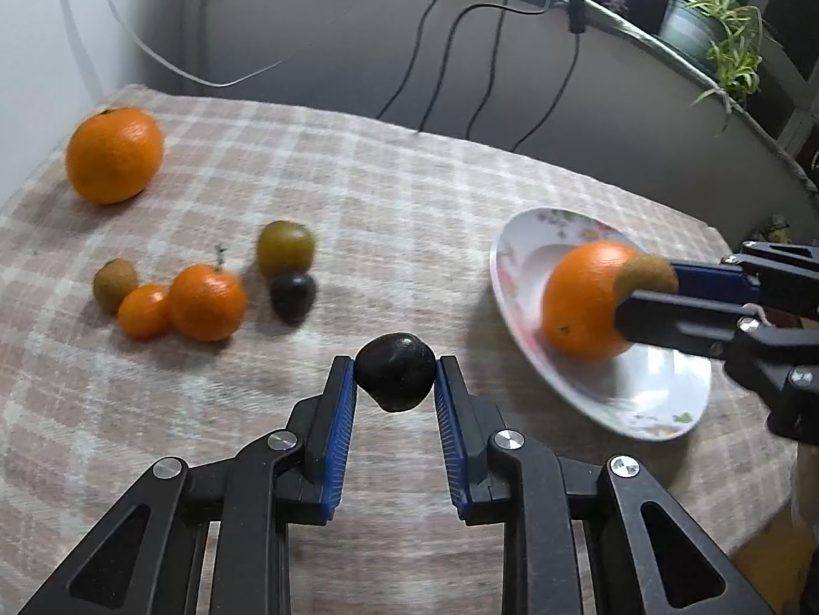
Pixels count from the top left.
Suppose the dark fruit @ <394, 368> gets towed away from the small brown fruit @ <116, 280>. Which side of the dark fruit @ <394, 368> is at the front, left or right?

right

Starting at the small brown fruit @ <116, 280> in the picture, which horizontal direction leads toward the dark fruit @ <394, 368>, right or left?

right

